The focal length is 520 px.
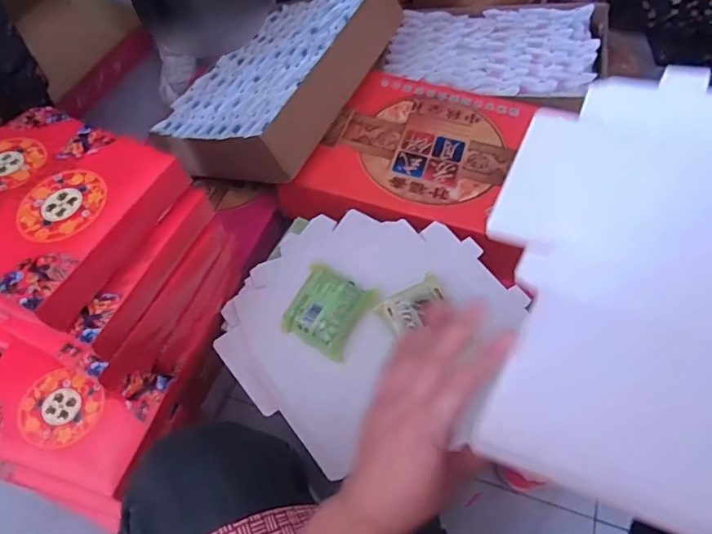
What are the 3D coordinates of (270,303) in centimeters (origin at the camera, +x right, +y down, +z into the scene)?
(-11.9, 5.1, 72.8)

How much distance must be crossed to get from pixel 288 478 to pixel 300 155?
0.555 metres

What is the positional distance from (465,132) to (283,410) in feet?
1.940

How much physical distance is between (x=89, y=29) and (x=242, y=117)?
35.05 inches

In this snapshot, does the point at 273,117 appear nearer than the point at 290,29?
Yes

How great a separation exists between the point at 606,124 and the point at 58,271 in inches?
19.15

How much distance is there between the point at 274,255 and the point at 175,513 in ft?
1.465

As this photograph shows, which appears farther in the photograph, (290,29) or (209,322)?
(290,29)

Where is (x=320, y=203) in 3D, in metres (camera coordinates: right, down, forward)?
(-0.058, -0.103, 0.855)

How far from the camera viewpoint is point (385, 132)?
0.943 metres

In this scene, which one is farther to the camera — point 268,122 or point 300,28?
point 300,28

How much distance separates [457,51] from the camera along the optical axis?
1122mm

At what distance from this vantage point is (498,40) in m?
1.115

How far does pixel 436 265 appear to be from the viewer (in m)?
0.760

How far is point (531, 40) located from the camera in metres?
1.111

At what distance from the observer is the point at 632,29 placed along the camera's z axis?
4.372 feet

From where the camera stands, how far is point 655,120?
42.0 cm

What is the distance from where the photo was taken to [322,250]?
0.783 m

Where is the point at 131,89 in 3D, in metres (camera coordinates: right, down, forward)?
(-0.584, -0.463, 1.363)

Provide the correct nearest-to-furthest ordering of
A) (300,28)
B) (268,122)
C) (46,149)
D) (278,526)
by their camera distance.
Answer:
(278,526)
(46,149)
(268,122)
(300,28)

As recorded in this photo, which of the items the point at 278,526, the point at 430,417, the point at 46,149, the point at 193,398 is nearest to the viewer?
the point at 430,417

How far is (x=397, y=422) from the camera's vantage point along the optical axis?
331 mm

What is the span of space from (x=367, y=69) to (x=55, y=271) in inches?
27.84
